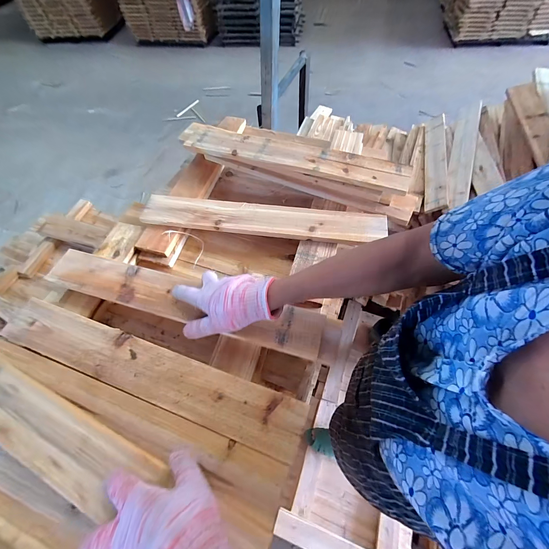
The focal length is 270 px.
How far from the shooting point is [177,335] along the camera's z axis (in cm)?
49.1

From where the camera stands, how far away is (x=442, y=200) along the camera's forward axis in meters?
0.891

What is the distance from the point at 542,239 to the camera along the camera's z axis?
0.200m

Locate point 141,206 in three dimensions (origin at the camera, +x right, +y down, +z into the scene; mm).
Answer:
(-314, -161, 645)

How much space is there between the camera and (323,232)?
0.530m

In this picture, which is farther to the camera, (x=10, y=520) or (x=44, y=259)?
(x=44, y=259)

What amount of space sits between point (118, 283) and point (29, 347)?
0.514 ft

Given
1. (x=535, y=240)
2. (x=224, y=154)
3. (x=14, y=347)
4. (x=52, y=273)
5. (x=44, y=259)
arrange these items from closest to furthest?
(x=535, y=240) < (x=14, y=347) < (x=52, y=273) < (x=224, y=154) < (x=44, y=259)

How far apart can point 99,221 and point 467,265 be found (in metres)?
1.608

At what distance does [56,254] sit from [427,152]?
1699mm

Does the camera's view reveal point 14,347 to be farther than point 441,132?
No

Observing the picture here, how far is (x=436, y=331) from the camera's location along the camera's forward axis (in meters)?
0.294

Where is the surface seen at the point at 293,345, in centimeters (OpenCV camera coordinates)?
(2.8, 10.8, 41.2)

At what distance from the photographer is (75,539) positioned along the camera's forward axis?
305mm

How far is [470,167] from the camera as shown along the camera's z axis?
2.909 ft

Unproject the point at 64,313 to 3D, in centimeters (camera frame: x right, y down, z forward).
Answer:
(-34.8, 6.5, 45.5)

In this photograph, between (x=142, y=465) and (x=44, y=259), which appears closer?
(x=142, y=465)

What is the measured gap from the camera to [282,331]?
0.420m

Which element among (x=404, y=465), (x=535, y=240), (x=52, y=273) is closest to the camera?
(x=535, y=240)

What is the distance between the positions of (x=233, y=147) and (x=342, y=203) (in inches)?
10.47

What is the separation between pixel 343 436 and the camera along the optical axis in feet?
1.837

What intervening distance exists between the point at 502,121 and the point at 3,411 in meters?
1.498

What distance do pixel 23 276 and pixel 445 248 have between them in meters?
1.628
